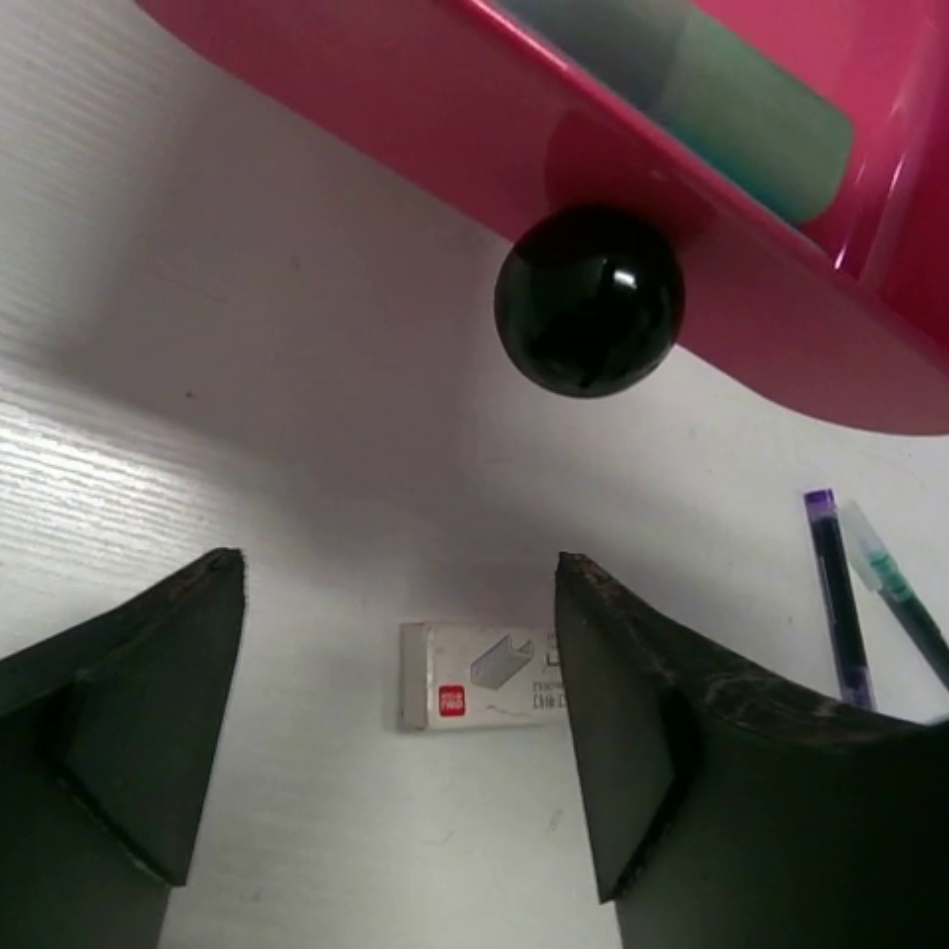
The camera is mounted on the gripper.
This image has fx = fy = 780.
Left or right: where is the small white staple box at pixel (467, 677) relative to the jaws? Use a full sentence.
=> Relative to the end effector, the small white staple box falls on the right.
Along the direction of approach, how far does the small white staple box lie ahead of the tips? Use a full sentence.
=> Depth-wise, along the approach, the small white staple box lies in front of the fingers by 1.5 cm.
